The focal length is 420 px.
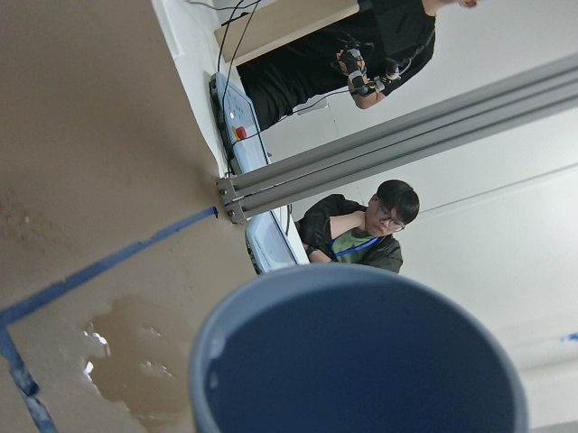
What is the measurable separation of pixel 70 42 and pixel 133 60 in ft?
0.341

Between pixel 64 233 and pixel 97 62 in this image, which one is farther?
pixel 97 62

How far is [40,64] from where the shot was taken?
348 mm

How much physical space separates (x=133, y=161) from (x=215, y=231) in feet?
0.521

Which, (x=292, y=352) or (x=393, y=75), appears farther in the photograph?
(x=393, y=75)

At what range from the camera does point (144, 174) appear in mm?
446

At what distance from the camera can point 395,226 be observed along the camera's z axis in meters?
1.767

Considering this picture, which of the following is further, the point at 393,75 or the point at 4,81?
the point at 393,75

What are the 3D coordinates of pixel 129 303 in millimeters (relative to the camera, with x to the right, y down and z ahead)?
(-138, 76, 360)

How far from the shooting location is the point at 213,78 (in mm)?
1006

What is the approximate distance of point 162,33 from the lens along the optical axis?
1.964ft

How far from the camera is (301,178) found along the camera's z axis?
56.7cm

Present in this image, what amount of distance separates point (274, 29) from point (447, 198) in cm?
163.1

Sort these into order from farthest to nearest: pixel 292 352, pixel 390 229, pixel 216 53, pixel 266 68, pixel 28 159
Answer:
pixel 390 229, pixel 266 68, pixel 216 53, pixel 28 159, pixel 292 352

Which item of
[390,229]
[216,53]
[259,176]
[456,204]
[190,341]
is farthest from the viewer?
[456,204]

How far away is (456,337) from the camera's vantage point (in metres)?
0.161

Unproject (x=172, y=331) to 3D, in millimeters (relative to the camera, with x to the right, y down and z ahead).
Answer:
(-113, 113, 405)

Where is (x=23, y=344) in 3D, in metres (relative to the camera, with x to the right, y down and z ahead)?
(-0.165, 0.080, 0.257)

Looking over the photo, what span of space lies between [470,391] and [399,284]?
4.6 cm

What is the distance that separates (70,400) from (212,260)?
26.2 centimetres

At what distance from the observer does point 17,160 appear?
297mm

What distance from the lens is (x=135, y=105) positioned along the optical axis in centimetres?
47.0

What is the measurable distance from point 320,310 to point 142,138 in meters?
0.358
